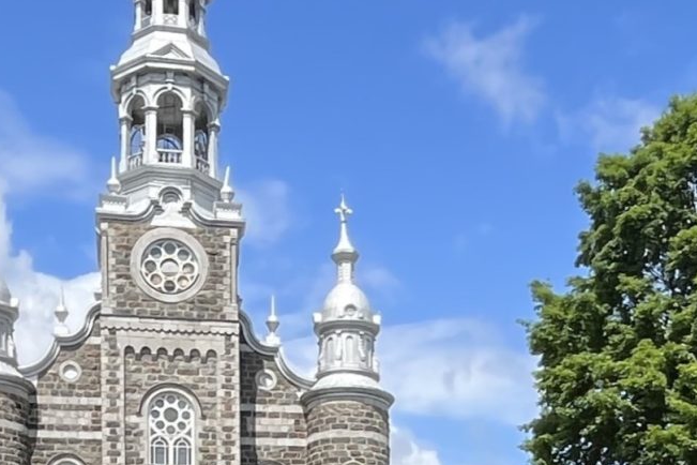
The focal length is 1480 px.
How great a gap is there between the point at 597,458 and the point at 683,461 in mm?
3213

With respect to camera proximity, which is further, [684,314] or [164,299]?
[164,299]

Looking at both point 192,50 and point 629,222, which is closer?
point 629,222

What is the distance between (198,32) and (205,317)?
1200cm

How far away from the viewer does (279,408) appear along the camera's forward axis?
53043mm

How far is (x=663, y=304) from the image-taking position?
107 feet

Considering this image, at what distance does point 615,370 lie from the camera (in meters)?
31.8

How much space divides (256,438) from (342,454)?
3310 mm

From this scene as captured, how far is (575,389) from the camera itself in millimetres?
32898

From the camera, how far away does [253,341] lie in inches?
2112

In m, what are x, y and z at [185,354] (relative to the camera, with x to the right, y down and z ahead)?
(-5.62, 4.20, 50.92)

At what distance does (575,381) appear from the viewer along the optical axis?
32.7 m

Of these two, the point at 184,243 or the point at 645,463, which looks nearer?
the point at 645,463

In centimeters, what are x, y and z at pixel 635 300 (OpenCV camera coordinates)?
(635, 151, 3390)

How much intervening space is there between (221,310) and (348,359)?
4834 millimetres

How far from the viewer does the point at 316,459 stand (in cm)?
5179

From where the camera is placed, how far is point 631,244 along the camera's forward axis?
34.3 metres

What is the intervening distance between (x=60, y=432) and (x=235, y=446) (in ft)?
19.6

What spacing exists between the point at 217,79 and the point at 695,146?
25706 mm

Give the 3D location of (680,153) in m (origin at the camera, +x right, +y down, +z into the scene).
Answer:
(7.33, -1.76, 33.86)

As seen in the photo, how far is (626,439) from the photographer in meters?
31.4
